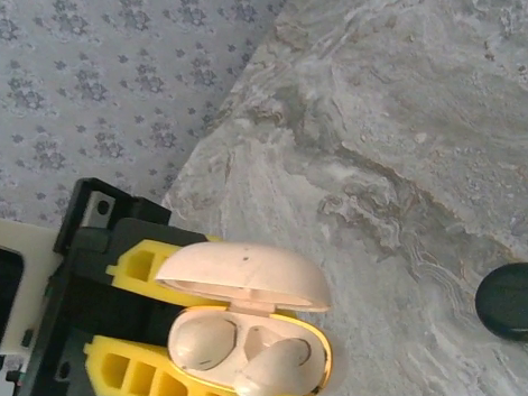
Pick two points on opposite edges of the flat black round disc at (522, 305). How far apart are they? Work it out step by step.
Actual span ≈ 4.7 cm
Edges: (522, 263), (522, 341)
Span in the image = 341 - 263 = 78 px
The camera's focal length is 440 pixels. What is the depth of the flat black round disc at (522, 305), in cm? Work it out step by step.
Depth = focal length * actual span / span in the image = 440 * 4.7 / 78 = 26.5 cm
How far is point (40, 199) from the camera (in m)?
0.641
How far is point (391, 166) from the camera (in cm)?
38.8
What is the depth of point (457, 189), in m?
0.334
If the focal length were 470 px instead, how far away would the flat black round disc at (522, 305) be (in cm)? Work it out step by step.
Depth = focal length * actual span / span in the image = 470 * 4.7 / 78 = 28.3 cm
